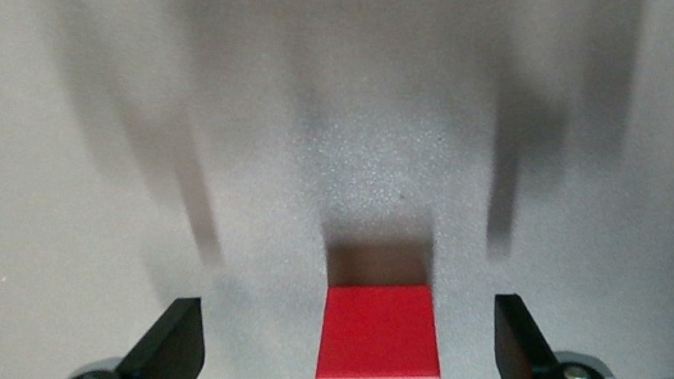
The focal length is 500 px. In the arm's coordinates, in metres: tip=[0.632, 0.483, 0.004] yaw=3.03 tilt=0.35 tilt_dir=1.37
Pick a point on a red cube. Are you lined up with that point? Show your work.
Red cube: pixel (376, 370)
Spot straight below the gripper: (348, 304)
Gap right in the image ≈ 0.010 m
Gap up in the image ≈ 0.003 m
Image right, in the arm's axes = (cos(yaw), sin(yaw)) = (cos(3.03), sin(3.03)) = (-0.994, 0.111)
Image up, in the arm's axes = (-sin(yaw), cos(yaw)) = (-0.111, -0.994)
Move = gap right × image right + gap up × image up = 0.010 × (-0.994, 0.111) + 0.003 × (-0.111, -0.994) = (-0.010, -0.002) m
Goal = tip + move = (0.632, 0.483) + (-0.010, -0.002) = (0.622, 0.481) m
Distance to move = √((-0.010)² + (-0.002)²) = 0.010 m
Lined up (within 0.02 m)? 0.010 < 0.02, so yes
